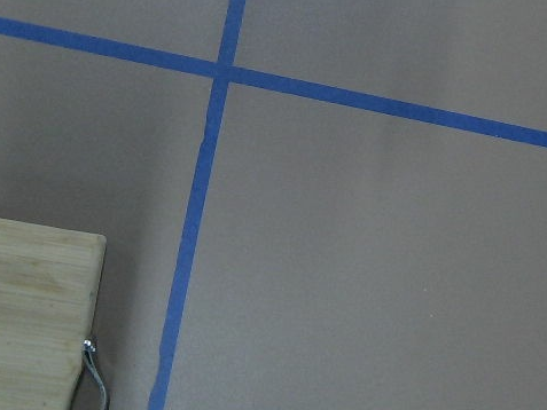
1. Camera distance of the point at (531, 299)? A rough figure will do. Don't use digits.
thirty-six centimetres
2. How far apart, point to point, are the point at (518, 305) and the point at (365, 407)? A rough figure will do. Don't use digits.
twelve centimetres
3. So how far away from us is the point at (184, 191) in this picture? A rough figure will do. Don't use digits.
thirty-four centimetres
